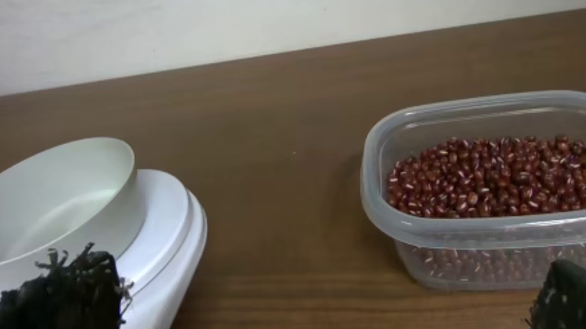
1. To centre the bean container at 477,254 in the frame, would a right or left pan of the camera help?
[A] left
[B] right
B
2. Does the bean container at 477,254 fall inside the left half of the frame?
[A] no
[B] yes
A
